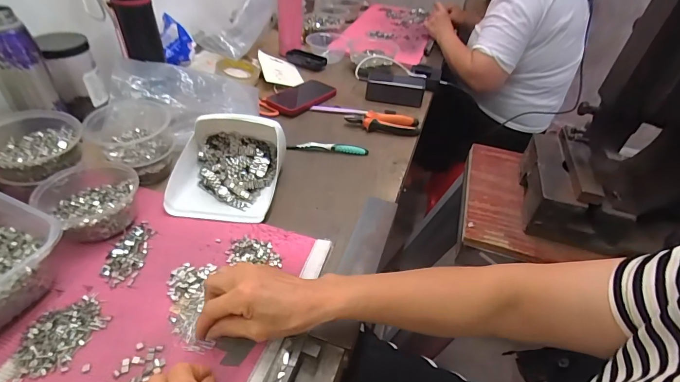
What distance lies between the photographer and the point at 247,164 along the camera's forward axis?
56.8 cm

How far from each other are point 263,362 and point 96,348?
167 mm

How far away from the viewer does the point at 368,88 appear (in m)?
0.82

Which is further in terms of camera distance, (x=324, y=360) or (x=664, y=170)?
(x=664, y=170)

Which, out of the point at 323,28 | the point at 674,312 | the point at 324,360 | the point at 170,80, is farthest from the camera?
the point at 323,28

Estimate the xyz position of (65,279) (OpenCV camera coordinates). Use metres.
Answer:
(-0.318, 0.103, 0.419)

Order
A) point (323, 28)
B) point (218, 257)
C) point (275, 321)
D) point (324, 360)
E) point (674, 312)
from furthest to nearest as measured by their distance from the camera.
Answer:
point (323, 28) > point (218, 257) > point (324, 360) > point (275, 321) > point (674, 312)

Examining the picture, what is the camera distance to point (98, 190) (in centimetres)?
50.0

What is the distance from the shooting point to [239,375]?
0.36 meters

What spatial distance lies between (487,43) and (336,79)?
1.347ft

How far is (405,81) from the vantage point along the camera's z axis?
2.679 ft

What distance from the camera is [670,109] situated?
453 mm

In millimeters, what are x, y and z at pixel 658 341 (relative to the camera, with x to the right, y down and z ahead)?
(220, 104, 250)

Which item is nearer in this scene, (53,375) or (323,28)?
(53,375)

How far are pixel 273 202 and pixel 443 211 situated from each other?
491mm

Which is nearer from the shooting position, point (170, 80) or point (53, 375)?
point (53, 375)

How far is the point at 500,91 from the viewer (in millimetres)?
1005

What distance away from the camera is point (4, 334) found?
1.206 ft

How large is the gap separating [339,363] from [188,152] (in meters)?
0.40

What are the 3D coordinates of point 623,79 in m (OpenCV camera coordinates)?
(0.401, -0.157, 0.511)

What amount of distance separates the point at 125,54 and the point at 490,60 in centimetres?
82.6

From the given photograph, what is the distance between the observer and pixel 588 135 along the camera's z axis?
1.823 feet

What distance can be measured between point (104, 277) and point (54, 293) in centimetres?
5.0
